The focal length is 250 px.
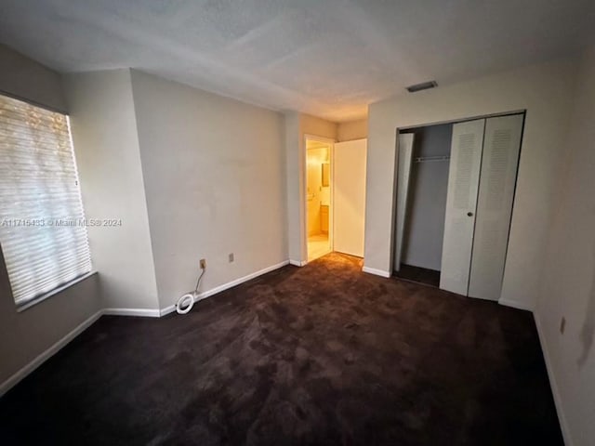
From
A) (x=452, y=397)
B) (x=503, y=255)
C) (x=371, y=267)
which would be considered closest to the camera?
(x=452, y=397)

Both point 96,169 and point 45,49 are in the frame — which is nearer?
point 45,49

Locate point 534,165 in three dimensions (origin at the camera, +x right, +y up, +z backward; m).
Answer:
(2.28, 0.55, -2.37)

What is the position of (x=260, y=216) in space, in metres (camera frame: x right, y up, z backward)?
(-0.53, 0.09, -3.56)

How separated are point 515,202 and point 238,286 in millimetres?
3278

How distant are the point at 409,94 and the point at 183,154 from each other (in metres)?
2.70

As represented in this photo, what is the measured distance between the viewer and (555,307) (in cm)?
188

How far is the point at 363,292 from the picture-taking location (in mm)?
3064

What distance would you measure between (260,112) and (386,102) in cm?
166

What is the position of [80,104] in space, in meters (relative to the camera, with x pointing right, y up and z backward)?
(-2.00, 1.09, -2.27)

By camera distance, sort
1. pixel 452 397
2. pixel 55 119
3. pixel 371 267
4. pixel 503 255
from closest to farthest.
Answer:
pixel 452 397 < pixel 55 119 < pixel 503 255 < pixel 371 267

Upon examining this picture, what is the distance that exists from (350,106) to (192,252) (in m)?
2.78

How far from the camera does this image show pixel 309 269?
3.80 m

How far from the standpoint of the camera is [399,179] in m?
3.36

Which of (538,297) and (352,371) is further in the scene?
(538,297)

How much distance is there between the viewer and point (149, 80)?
231cm

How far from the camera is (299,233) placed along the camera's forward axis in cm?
391

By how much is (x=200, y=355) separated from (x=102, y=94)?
2.47 m

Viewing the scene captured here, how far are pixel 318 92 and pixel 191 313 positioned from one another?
9.29ft

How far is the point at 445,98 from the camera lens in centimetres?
274

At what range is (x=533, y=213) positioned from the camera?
2.42 m

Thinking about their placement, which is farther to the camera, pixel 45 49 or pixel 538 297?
pixel 538 297

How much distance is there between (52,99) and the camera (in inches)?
84.2
